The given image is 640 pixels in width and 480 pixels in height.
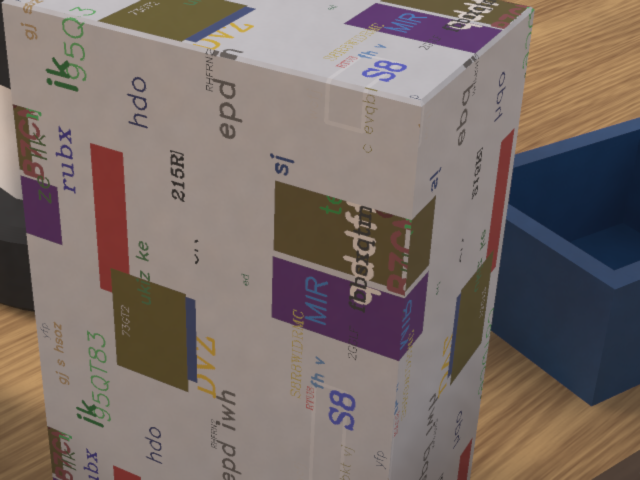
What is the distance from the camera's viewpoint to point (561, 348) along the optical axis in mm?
390

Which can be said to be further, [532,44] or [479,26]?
[532,44]

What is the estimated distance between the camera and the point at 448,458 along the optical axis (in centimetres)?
30.9

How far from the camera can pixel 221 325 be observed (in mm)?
268

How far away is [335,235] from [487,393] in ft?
0.545

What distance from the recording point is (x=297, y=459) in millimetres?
276

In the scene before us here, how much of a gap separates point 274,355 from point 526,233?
0.151 m

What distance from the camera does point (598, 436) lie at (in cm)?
37.2

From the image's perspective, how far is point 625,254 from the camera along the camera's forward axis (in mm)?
464

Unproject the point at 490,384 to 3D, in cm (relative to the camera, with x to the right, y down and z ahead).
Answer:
(5.8, 4.9, 39.3)

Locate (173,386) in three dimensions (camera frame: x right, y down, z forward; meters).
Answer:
(-0.036, 0.036, 0.286)

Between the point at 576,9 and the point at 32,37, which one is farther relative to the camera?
the point at 576,9

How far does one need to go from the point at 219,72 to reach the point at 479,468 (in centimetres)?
17.4

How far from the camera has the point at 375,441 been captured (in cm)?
26.1

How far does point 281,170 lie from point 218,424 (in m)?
0.076

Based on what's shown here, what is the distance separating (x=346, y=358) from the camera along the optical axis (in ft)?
0.834

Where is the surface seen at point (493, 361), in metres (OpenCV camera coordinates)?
(0.060, 0.042, 0.404)

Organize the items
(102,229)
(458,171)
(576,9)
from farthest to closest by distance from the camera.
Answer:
(576,9) > (102,229) > (458,171)

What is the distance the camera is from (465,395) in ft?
1.007

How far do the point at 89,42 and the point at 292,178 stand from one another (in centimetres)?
5.4

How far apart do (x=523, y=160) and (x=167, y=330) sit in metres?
0.200

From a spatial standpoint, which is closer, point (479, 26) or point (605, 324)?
point (479, 26)

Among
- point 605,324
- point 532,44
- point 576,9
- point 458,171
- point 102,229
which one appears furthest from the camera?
point 576,9
